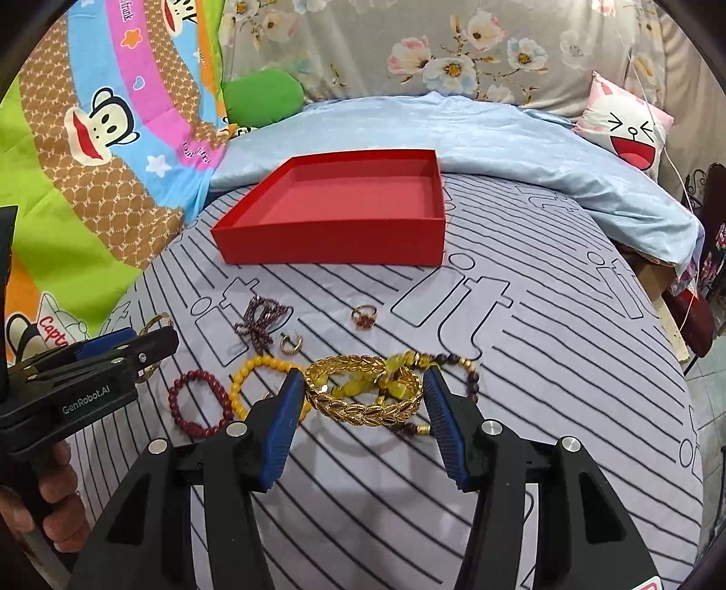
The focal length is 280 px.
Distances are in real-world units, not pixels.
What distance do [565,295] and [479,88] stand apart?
110.5cm

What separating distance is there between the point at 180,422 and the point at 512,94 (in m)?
1.37

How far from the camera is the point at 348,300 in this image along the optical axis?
23.9 centimetres

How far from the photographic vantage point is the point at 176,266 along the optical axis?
0.32 meters

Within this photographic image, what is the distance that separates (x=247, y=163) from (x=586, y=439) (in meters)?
0.64

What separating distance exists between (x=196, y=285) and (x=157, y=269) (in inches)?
4.37

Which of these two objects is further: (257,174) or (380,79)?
(380,79)

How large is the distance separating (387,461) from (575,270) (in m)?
0.26

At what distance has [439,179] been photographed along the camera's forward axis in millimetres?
281

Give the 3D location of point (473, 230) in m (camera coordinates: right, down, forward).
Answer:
(0.123, -0.086, 0.296)

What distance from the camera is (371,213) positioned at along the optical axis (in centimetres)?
34.0

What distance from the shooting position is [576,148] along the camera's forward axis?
520 mm

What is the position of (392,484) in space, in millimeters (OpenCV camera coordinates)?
(16, 102, 136)

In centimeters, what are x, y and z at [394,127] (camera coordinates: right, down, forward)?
(6.8, -41.7, 56.0)

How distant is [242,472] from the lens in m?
0.06

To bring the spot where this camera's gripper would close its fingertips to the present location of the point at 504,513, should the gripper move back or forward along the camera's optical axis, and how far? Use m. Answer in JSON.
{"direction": "back", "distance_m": 0.088}

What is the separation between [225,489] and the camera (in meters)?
0.05

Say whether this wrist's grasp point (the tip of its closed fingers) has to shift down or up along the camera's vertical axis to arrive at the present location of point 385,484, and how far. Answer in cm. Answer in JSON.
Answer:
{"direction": "down", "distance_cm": 6.5}

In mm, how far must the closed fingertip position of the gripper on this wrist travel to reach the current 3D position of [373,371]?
41

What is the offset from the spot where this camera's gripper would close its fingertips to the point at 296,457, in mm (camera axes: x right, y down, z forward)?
(-43, 57, 24)

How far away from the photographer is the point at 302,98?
0.91 metres

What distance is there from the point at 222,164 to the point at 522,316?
2.068 ft

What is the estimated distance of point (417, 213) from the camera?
327 millimetres

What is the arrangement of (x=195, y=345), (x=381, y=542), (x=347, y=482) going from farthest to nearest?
(x=195, y=345), (x=347, y=482), (x=381, y=542)

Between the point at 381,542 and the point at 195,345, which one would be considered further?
the point at 195,345

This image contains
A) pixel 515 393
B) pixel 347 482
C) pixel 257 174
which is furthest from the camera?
pixel 257 174

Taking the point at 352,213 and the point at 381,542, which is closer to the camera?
the point at 381,542
